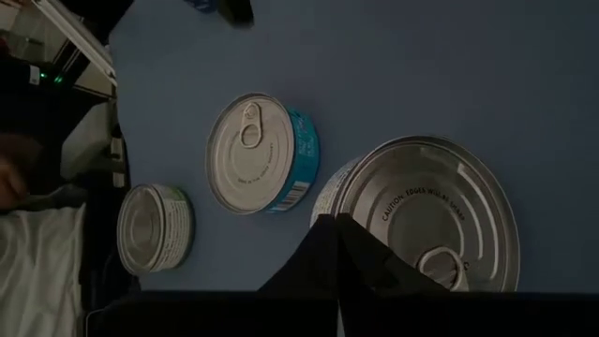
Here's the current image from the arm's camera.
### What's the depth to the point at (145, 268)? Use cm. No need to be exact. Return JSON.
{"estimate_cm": 27}

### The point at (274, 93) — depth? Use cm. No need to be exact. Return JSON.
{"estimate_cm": 25}

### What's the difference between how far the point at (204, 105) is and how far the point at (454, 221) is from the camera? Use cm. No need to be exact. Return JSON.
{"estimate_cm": 17}

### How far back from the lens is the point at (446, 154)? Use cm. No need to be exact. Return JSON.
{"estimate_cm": 13}

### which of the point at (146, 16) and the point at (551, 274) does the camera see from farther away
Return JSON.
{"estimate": "point at (146, 16)"}

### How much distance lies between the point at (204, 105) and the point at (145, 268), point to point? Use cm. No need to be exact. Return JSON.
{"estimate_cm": 16}

